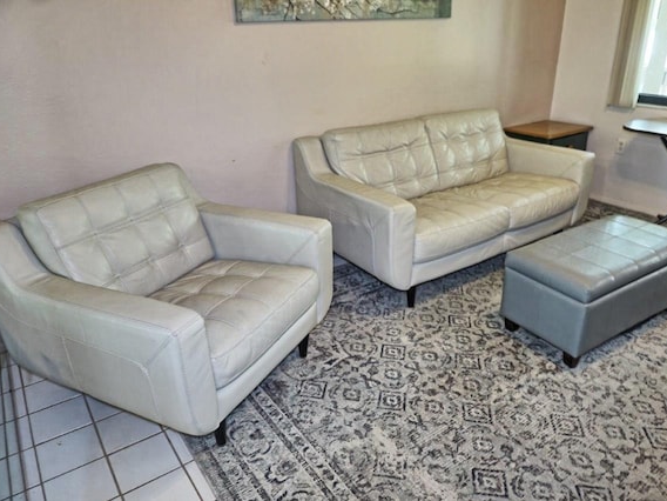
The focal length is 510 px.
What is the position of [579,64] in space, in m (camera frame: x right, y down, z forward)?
(1.98, -1.50, 4.05)

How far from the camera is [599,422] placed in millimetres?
1929

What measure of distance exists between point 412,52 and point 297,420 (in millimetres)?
2443

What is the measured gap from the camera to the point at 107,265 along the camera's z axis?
2.06m

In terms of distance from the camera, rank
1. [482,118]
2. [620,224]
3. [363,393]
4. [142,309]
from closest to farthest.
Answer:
[142,309] → [363,393] → [620,224] → [482,118]

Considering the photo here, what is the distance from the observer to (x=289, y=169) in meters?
3.04

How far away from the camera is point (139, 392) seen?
5.58 ft

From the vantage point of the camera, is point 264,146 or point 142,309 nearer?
point 142,309

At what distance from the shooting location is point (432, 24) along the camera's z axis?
332 centimetres

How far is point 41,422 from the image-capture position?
2.05 meters

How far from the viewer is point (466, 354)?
2360mm

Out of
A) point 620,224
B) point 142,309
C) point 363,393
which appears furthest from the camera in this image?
point 620,224

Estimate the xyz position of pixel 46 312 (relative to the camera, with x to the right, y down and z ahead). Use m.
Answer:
(-0.99, 0.21, 1.78)

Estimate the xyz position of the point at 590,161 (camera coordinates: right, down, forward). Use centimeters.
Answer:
(165, -57, 324)

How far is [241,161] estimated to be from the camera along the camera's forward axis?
2850 mm

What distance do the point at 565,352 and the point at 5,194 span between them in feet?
8.37

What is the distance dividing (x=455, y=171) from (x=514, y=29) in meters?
1.33

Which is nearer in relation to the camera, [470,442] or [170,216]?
[470,442]

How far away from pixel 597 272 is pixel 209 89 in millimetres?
2048

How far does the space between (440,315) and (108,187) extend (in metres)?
1.71

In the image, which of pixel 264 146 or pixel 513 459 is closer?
pixel 513 459

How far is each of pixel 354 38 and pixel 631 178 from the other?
2.53 meters

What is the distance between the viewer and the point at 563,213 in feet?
10.7
